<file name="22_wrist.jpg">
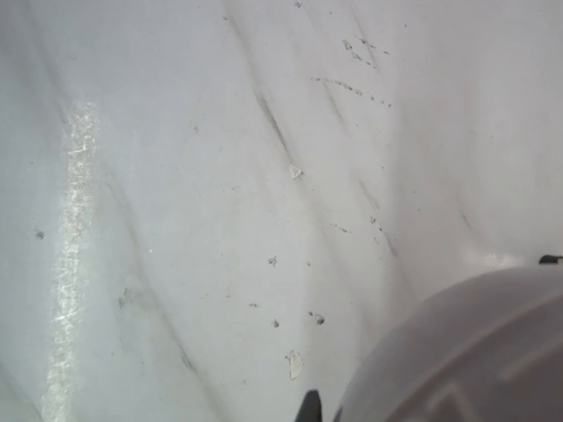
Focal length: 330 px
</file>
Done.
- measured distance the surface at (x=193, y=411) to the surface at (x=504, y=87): 25.4 cm
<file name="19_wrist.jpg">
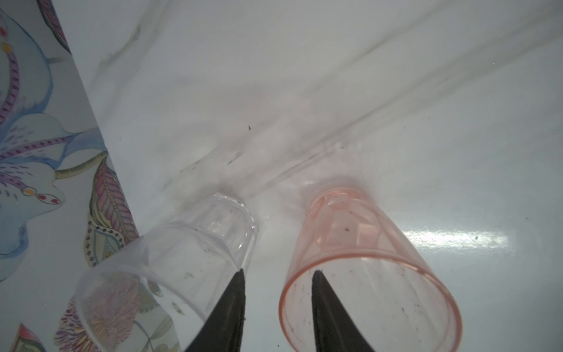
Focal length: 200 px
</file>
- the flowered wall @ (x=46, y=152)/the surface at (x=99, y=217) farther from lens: the surface at (x=99, y=217)
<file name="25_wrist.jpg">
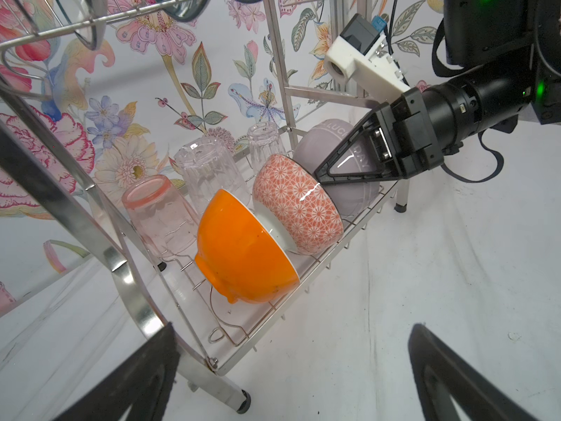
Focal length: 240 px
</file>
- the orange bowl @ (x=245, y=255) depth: 20.4 cm
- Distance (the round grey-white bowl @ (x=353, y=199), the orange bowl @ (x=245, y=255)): 12.9 cm
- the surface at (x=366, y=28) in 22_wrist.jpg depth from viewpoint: 19.0 cm
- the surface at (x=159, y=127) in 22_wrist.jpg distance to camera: 17.4 cm
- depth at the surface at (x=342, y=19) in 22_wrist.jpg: 18.8 cm
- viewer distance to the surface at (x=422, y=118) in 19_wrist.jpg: 12.6 cm
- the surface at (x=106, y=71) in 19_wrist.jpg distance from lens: 15.6 cm
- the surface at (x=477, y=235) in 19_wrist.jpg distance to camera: 14.2 cm
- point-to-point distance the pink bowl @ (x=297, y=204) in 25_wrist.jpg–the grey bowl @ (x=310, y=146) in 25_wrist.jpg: 7.9 cm
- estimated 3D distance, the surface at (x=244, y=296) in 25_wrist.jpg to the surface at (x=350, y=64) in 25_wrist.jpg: 22.2 cm
